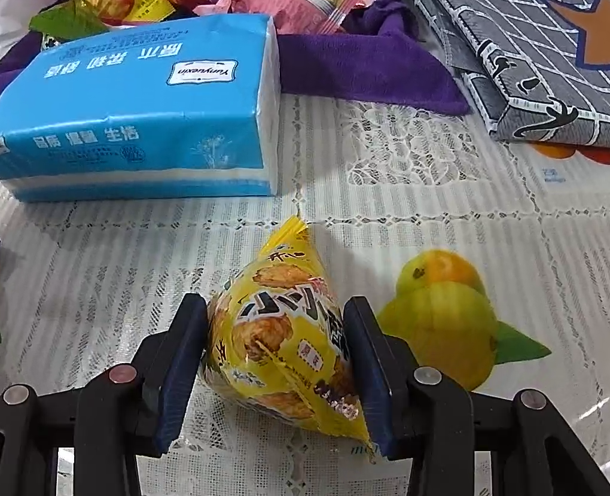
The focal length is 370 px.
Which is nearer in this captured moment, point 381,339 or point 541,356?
point 381,339

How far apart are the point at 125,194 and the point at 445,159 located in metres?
0.164

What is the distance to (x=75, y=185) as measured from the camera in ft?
0.512

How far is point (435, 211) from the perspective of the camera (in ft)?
0.538

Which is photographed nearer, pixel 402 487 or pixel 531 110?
pixel 402 487

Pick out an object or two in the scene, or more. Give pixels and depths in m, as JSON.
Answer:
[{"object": "blue tissue pack", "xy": [143, 115], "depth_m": 0.122}, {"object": "folded grey checked cloth", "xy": [536, 31], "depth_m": 0.222}, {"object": "yellow snack packet", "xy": [280, 282], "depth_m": 0.099}]

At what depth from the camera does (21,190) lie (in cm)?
15.8

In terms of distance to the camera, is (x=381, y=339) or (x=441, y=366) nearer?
(x=381, y=339)

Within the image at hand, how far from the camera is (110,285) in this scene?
14.7 centimetres

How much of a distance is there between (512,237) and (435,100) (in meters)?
0.093

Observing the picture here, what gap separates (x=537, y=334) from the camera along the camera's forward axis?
0.431 feet

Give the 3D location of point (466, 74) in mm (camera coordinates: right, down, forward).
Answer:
(108, -110, 205)

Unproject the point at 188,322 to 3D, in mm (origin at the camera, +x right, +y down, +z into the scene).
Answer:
(-32, 21, 97)

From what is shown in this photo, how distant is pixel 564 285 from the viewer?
0.464 ft

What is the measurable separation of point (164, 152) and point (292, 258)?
71mm

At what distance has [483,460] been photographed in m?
0.108

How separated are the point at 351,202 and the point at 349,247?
0.078 feet

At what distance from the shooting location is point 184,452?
0.109 m
